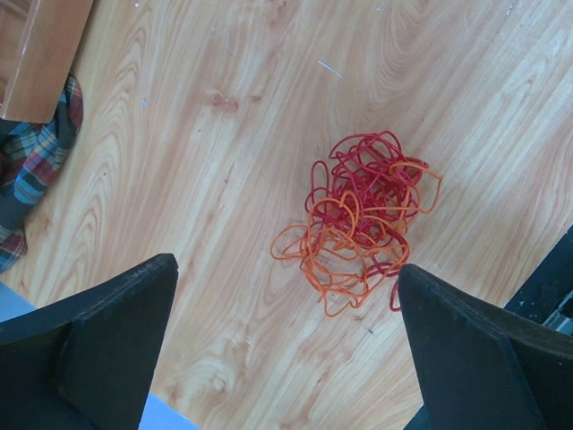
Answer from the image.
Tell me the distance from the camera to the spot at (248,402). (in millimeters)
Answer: 391 mm
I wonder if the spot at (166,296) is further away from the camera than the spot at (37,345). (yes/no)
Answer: yes
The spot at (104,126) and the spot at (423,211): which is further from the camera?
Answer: the spot at (104,126)
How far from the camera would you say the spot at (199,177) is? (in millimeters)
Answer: 357 mm
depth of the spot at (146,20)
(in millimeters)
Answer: 342 mm
